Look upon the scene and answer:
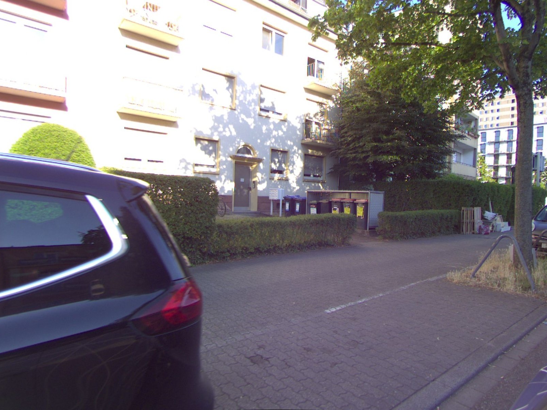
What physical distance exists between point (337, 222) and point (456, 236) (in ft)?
20.1

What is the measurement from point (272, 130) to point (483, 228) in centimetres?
1070

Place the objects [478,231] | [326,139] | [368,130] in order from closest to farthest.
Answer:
[478,231], [368,130], [326,139]

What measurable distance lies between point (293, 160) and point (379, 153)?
14.6ft

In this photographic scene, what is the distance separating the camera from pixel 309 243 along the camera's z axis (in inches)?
358

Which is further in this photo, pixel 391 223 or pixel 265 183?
pixel 265 183

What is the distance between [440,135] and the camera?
1691 centimetres

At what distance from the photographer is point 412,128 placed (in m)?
16.3

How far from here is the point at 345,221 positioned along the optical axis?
9688 mm

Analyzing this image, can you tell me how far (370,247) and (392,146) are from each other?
7945 millimetres

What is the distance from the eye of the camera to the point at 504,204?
17.5 metres

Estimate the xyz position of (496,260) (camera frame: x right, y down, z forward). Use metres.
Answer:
(4.78, 1.15, 7.20)

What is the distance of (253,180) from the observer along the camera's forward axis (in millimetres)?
16842

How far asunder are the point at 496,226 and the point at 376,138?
699cm

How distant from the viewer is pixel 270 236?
26.6ft

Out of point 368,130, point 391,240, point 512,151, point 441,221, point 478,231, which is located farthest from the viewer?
point 512,151

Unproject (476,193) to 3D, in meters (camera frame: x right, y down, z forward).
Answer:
(9.18, -0.50, 15.19)

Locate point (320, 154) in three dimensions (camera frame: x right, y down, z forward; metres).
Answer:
(2.75, -2.82, 19.61)

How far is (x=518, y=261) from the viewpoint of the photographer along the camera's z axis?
6993 mm

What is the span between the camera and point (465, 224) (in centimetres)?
1433

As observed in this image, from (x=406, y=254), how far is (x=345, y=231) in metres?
1.82

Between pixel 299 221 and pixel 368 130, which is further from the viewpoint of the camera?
pixel 368 130

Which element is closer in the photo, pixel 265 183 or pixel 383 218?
pixel 383 218
